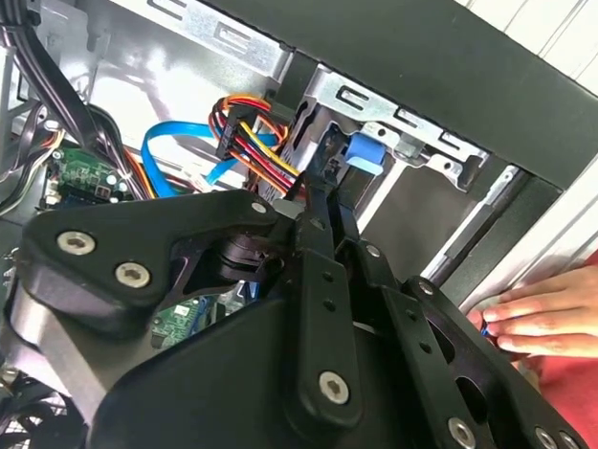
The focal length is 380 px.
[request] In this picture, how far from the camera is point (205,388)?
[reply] Roughly 61 millimeters.
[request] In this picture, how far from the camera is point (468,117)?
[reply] Roughly 145 millimeters.
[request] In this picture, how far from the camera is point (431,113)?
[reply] Roughly 143 millimeters.
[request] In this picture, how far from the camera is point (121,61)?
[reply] Roughly 280 millimeters.
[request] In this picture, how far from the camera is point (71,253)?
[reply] Roughly 66 millimeters.
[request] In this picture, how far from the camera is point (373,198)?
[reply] Roughly 182 millimeters.
